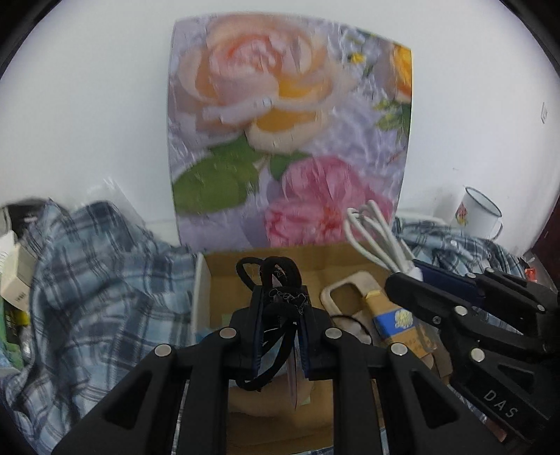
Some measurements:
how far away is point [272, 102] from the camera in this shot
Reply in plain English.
0.197 metres.
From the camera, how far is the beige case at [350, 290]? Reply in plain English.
0.225 metres or so.
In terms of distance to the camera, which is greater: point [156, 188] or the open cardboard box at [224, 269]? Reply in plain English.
That would be point [156, 188].
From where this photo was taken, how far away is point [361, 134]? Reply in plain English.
Depth: 0.225 metres.
